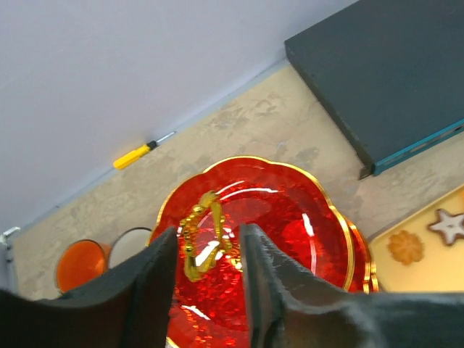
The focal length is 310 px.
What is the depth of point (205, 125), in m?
0.596
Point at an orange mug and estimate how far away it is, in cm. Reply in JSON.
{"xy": [83, 261], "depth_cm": 49.2}
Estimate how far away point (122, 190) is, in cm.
59.7
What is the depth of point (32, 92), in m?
0.463
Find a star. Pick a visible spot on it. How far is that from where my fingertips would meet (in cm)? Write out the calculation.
Where the fingertips would meet: at (213, 229), depth ≈ 14.8 cm
Star: at (448, 226), depth ≈ 40.0 cm
Forward = object depth - fingertip depth = 40.0 - 14.8 = 25.2 cm
Right of the fingertips ≈ 29.1 cm
Down from the fingertips ≈ 3.9 cm
Total distance = sqrt(forward^2 + right^2 + down^2) = sqrt(25.2^2 + 29.1^2 + 3.9^2) = 38.7 cm
